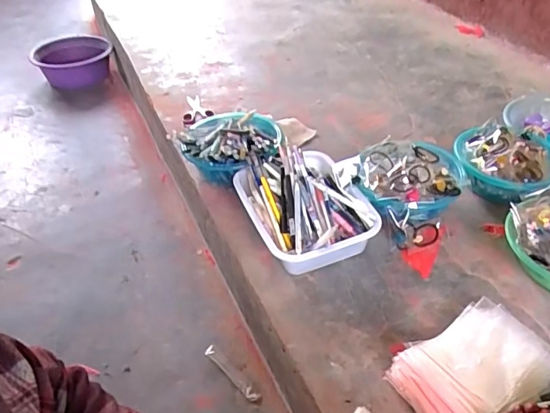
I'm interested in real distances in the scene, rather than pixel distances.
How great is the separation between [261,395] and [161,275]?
404 millimetres

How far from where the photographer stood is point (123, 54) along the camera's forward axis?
2.036 meters

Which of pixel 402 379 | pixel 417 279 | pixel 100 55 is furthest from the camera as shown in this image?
pixel 100 55

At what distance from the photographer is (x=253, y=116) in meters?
1.179

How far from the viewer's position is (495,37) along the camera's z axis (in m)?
1.610

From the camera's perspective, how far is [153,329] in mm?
1067

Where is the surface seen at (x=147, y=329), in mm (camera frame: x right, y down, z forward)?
(-271, 263, 1068)

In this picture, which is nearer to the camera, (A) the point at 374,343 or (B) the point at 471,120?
(A) the point at 374,343

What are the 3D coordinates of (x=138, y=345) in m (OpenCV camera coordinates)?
(-0.283, 0.290, 1.040)

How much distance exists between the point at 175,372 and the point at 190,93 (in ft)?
2.811

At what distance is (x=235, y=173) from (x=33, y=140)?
1.091 meters

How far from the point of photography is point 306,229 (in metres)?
0.865

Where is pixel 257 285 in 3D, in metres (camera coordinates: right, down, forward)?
(-0.031, 0.142, 0.889)

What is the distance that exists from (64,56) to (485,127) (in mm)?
1762

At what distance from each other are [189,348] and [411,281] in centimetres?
47.3

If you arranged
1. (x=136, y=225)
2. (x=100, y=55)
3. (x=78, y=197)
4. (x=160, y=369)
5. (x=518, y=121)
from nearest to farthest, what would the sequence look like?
(x=160, y=369) < (x=518, y=121) < (x=136, y=225) < (x=78, y=197) < (x=100, y=55)

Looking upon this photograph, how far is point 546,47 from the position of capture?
57.56 inches

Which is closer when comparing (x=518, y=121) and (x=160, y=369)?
(x=160, y=369)

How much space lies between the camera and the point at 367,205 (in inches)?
35.90

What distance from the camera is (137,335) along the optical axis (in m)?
1.060

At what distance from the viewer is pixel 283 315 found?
2.707 feet

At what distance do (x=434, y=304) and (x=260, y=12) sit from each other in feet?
4.637

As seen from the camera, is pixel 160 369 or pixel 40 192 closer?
pixel 160 369
